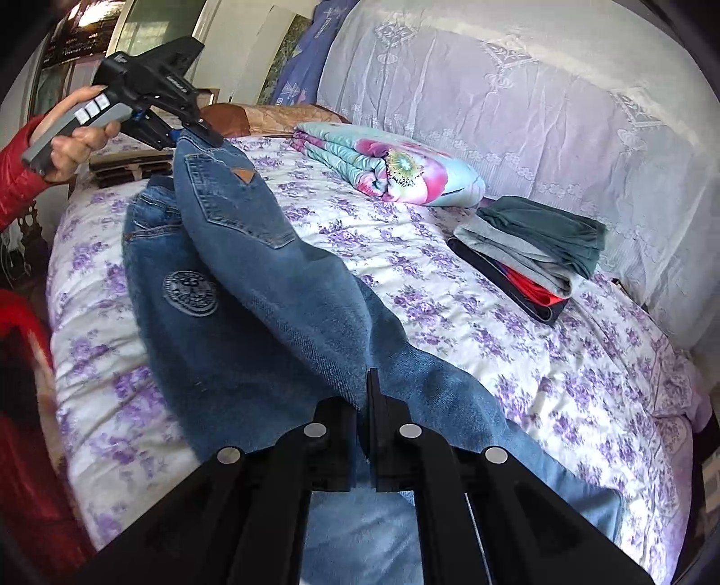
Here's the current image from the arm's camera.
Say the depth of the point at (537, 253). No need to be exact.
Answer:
Roughly 397 mm.
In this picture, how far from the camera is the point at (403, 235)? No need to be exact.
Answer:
The camera is 458 mm from the point at (403, 235).
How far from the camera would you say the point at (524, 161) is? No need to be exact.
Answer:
619 mm from the camera.
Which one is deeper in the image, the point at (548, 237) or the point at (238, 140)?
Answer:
That's the point at (238, 140).
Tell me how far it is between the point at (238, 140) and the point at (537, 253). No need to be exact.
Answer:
About 722 mm apart.
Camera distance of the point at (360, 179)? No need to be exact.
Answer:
Somewhere near 525 mm.
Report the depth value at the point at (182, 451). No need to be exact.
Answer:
The depth is 117 mm.
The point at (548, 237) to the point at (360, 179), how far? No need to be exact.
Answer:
It's about 377 mm.
